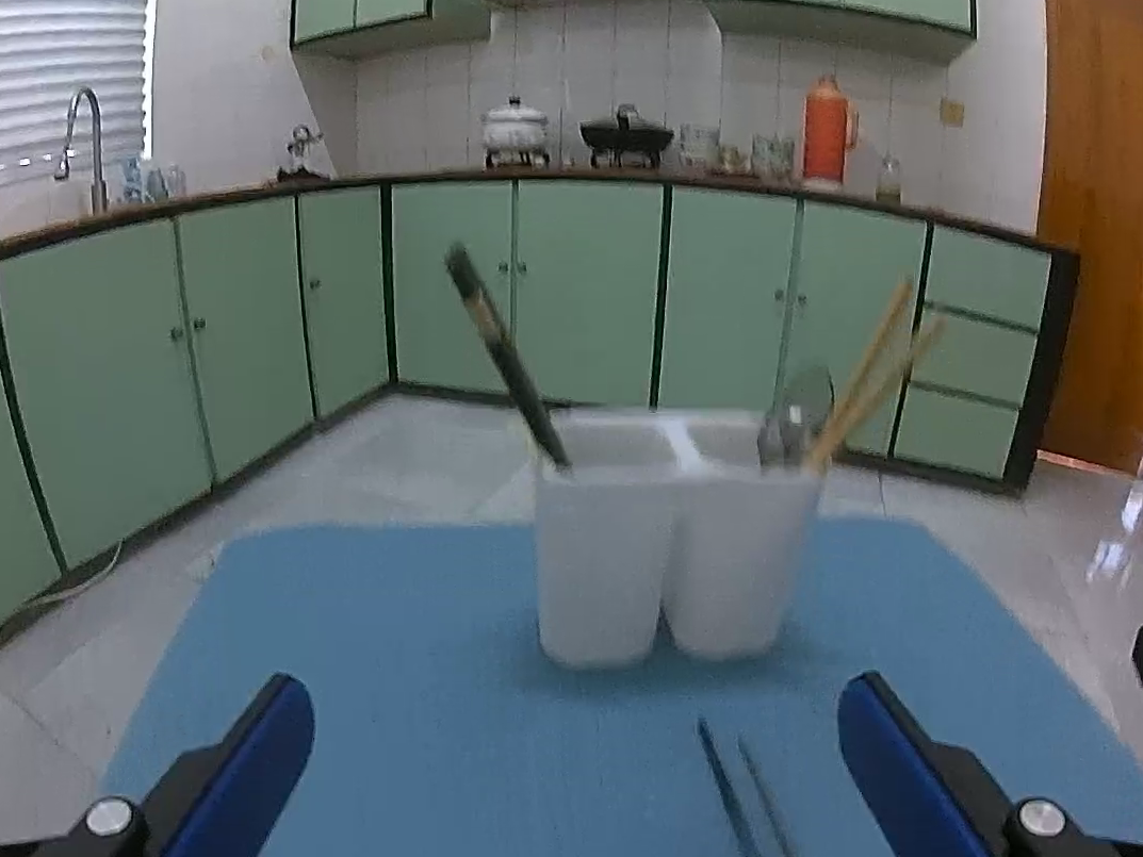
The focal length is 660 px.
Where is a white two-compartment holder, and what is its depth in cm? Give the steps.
Location: (670, 551)
Edge pixels: (537, 538), (804, 538)
Apparent size = 804 - 537 = 267 px
Physical size: about 14.1 cm
Depth = focal length * physical size / apparent size = 660 * 14.1 / 267 = 34.9 cm
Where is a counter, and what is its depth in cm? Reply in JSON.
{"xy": [148, 360], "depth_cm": 122.4}
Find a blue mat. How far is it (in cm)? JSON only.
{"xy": [414, 764], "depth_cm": 29.2}
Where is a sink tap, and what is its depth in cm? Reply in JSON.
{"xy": [98, 161], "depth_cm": 122.2}
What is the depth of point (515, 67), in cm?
209.9
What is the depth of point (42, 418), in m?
0.99
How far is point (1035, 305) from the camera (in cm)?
142.4
